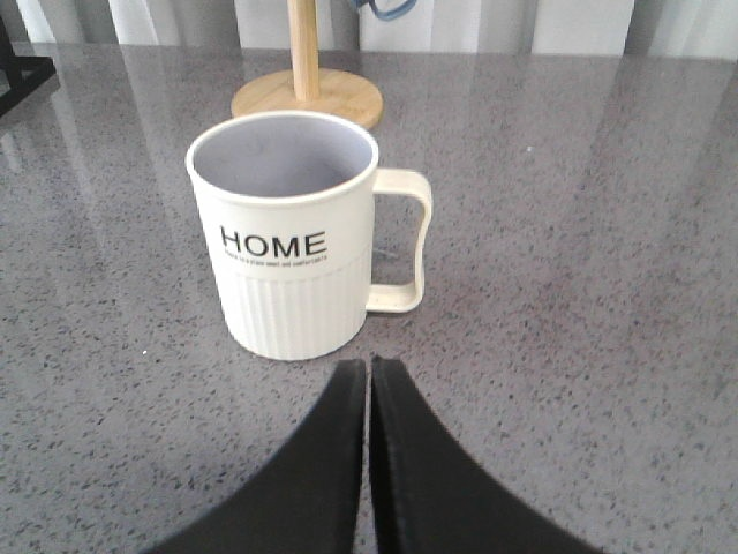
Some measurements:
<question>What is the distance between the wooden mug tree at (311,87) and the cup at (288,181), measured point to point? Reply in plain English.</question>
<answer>Measured point to point, the wooden mug tree at (311,87) and the cup at (288,181) are 21.9 cm apart.</answer>
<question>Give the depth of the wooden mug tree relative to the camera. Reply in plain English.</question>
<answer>The wooden mug tree sits 49.3 cm from the camera.</answer>
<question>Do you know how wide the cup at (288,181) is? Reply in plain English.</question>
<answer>The span of the cup at (288,181) from edge to edge is 10.3 cm.</answer>
